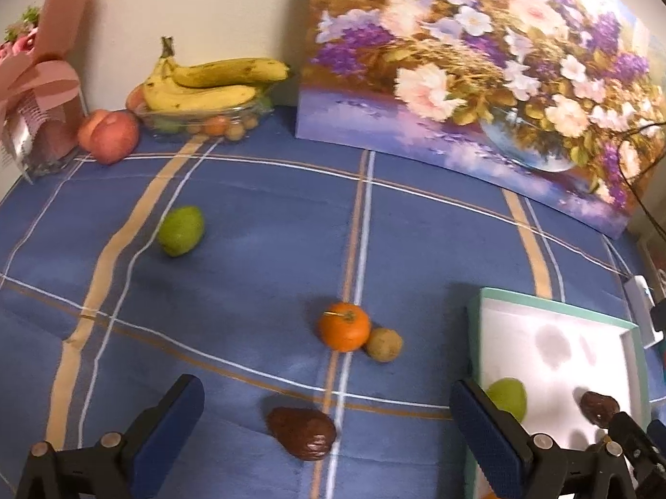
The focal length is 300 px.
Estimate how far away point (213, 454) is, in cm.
16.9
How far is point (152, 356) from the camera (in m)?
0.197
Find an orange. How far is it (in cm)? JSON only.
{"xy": [344, 327], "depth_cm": 19.8}
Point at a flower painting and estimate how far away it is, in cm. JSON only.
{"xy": [487, 71], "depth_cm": 23.4}
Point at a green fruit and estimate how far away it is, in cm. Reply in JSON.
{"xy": [181, 230], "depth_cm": 22.7}
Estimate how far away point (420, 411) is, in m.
0.197
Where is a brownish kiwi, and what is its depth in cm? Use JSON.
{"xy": [383, 344], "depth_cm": 20.1}
